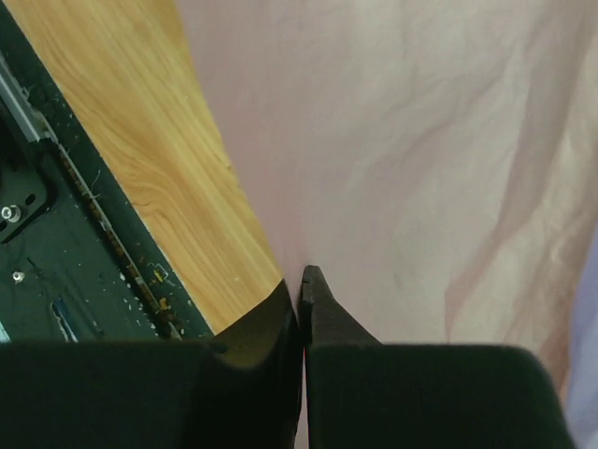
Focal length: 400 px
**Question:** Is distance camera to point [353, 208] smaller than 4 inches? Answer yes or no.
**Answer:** No.

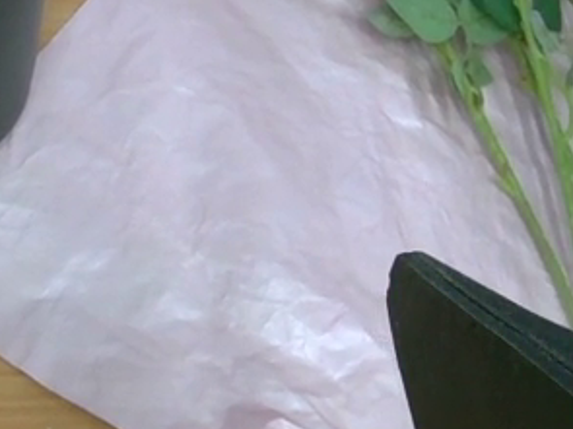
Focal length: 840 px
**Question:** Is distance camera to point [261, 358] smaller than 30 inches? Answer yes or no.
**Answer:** Yes.

